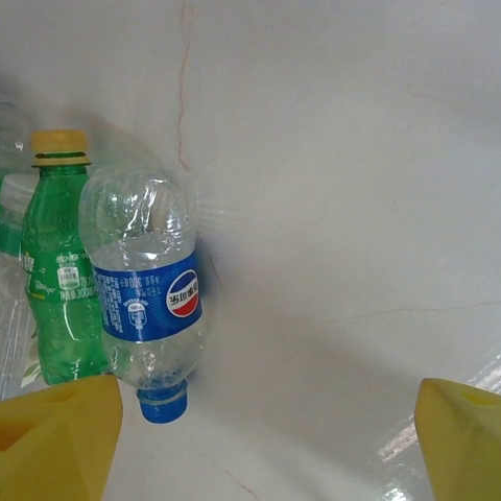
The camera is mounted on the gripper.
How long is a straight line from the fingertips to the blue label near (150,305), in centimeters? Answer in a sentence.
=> The blue label near (150,305) is located 13 cm from the end effector's fingertips.
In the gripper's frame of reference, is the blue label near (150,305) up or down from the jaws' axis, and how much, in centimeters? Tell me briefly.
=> Move 5 cm down.
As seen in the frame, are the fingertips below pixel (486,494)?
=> No.
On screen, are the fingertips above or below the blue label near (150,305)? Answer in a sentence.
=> In the 2D image, the fingertips are below the blue label near (150,305).
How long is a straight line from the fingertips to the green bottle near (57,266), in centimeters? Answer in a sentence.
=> The green bottle near (57,266) is located 18 cm from the end effector's fingertips.
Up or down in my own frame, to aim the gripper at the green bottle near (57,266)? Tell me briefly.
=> It's down in the gripper's frame.
